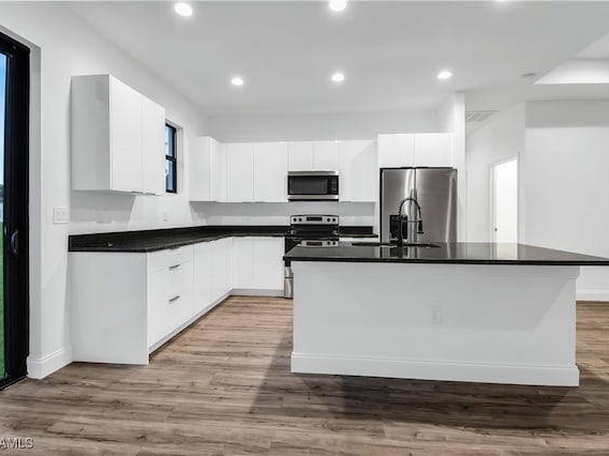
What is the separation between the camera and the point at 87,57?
2.97 meters

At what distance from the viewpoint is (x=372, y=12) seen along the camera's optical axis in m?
2.77

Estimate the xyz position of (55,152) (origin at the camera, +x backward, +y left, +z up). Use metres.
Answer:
(-2.63, 1.82, 0.55)

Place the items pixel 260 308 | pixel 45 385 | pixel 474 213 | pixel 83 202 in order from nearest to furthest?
pixel 45 385
pixel 83 202
pixel 260 308
pixel 474 213

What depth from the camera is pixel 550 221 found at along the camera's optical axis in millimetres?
4910

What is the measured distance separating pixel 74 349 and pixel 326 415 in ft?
6.77

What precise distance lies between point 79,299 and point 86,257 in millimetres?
328

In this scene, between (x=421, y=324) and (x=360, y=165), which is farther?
(x=360, y=165)

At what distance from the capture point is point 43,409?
212 cm

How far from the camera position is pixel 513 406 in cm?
215

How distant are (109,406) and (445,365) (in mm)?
2161

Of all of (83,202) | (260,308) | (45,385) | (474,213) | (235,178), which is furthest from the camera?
(474,213)

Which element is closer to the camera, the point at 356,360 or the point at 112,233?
the point at 356,360

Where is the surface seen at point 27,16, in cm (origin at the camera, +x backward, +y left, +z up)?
(-240, 184, 141)

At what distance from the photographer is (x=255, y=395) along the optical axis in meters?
2.30

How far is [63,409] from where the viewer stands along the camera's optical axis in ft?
6.96

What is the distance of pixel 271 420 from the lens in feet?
6.61

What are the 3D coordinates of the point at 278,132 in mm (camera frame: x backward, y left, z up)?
(-5650, 410, 1499)

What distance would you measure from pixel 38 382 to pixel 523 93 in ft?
18.9

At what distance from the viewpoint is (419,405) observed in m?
2.17

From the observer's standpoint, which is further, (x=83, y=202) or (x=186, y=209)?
(x=186, y=209)

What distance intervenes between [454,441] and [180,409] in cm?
151

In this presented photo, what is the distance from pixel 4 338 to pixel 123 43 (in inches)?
102
